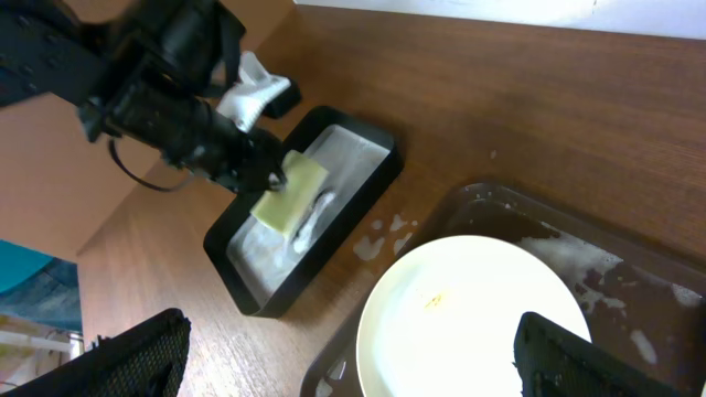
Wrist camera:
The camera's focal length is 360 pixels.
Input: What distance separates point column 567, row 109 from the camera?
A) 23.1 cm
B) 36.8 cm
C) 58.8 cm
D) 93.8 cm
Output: B
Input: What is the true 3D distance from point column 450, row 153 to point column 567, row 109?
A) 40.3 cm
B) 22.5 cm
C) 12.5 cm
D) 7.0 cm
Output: C
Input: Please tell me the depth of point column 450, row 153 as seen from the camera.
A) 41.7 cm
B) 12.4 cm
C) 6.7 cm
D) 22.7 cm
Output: A
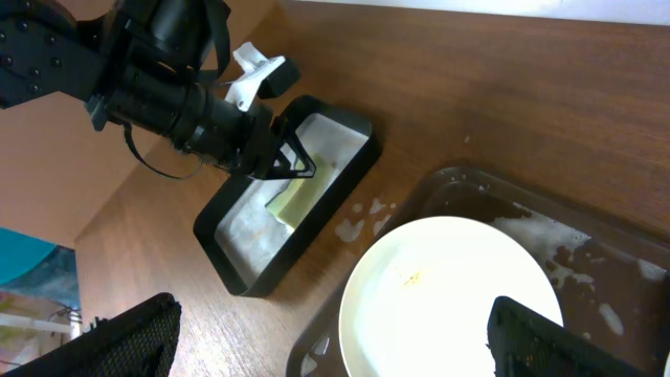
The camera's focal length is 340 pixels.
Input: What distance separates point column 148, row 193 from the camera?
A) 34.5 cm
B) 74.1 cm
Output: B
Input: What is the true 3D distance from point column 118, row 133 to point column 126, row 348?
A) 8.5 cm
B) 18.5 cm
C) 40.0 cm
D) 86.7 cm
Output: D
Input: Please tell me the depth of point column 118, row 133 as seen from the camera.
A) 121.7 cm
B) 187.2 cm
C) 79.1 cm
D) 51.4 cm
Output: C
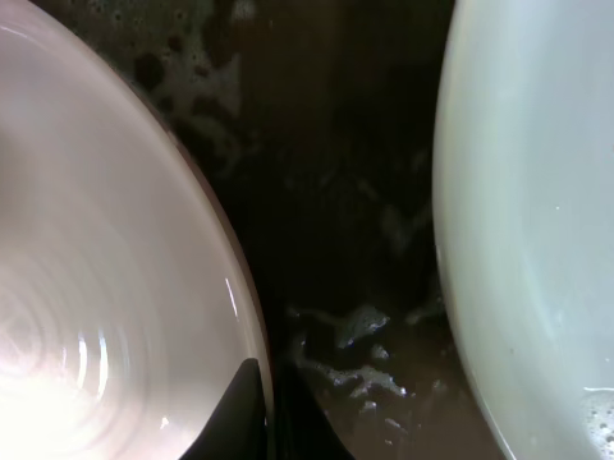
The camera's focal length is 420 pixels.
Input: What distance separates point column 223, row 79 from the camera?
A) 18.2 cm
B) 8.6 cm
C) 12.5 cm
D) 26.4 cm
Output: B
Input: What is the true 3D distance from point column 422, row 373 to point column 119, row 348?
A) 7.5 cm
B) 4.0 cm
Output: A
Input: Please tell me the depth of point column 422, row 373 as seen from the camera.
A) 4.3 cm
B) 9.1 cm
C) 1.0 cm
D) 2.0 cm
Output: B
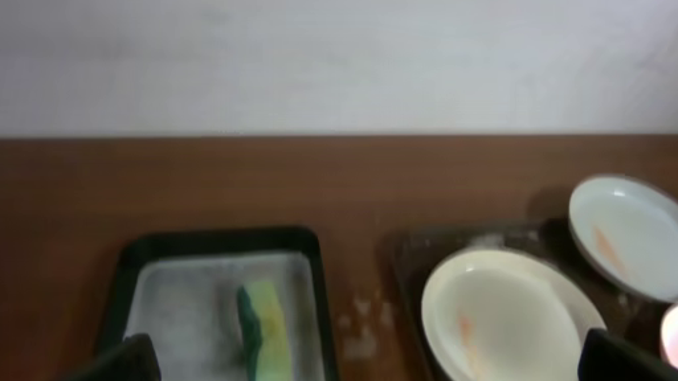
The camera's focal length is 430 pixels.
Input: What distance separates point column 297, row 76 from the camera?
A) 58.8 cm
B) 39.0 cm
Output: A
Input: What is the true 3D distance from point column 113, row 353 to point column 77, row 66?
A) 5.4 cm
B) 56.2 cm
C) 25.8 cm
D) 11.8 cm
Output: B
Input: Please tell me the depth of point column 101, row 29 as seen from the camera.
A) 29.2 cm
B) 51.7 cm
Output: B
